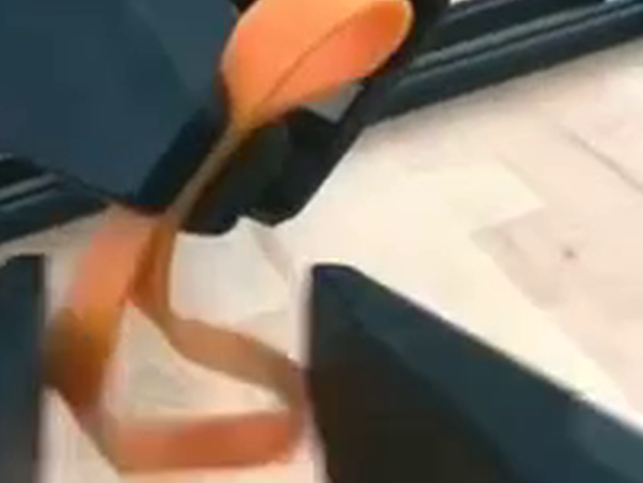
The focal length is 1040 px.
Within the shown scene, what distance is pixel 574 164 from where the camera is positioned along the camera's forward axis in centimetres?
58.6

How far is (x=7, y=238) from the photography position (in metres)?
0.567

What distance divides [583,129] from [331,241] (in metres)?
0.163

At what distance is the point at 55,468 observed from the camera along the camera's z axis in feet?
1.457

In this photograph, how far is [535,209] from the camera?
0.560m

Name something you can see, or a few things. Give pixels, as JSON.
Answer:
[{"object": "orange rubber band", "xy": [311, 33]}]

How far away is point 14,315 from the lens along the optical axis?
0.284 ft

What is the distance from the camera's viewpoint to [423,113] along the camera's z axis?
63.6cm

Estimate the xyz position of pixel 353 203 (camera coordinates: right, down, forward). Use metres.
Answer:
(0.014, -0.021, 0.575)

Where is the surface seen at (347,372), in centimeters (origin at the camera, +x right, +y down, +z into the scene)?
(0.2, 1.1, 9.7)

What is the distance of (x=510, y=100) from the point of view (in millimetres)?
641

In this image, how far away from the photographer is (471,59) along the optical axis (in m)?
0.651
